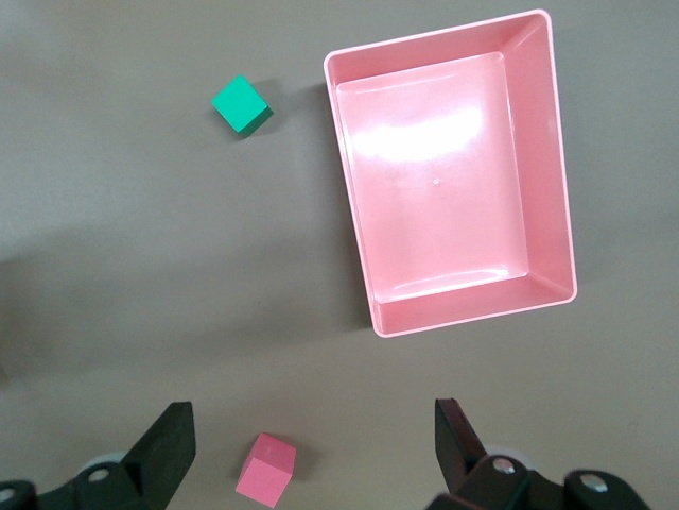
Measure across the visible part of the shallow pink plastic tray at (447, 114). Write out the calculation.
Real span ≈ 32.2 cm
Opposite edges: (434, 31), (489, 315)
Span in pixels = √((489 − 434)² + (315 − 31)²) = 289 px
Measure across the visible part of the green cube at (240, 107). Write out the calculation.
Real span ≈ 4.9 cm
Opposite edges: (226, 120), (257, 93)
Span in pixels = √((257 − 226)² + (120 − 93)²) = 41 px
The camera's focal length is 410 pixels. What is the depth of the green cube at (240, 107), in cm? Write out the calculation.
Depth = focal length × real span / span in pixels = 410 × 4.9 / 41 = 49.0 cm
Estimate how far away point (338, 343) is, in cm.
58.6
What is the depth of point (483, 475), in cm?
10.1
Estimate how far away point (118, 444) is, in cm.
61.3
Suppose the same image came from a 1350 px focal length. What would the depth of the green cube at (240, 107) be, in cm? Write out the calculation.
Depth = focal length × real span / span in pixels = 1350 × 4.9 / 41 = 161.3 cm
